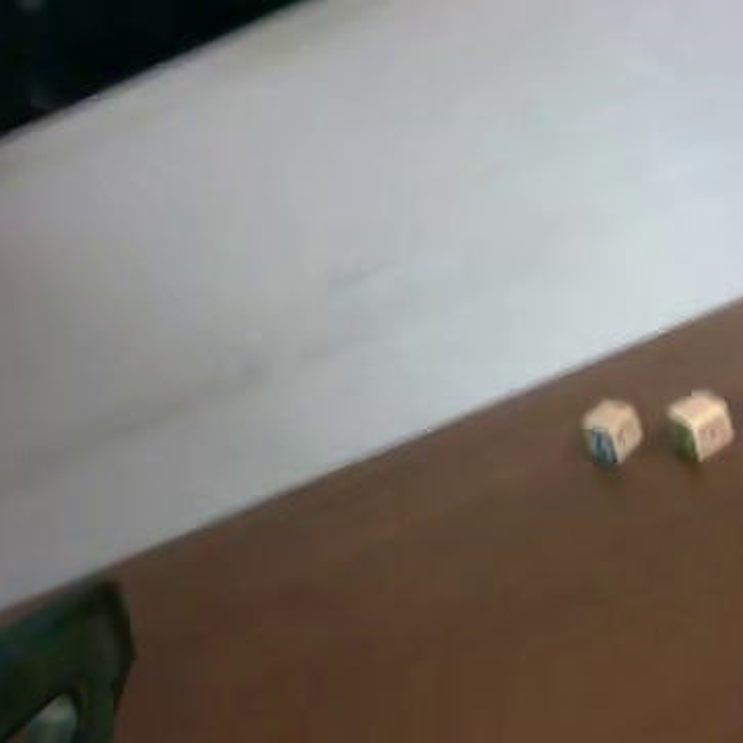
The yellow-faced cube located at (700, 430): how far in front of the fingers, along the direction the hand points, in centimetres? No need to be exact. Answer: 32
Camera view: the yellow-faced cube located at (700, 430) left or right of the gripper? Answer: right
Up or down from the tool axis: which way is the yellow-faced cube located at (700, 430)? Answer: down
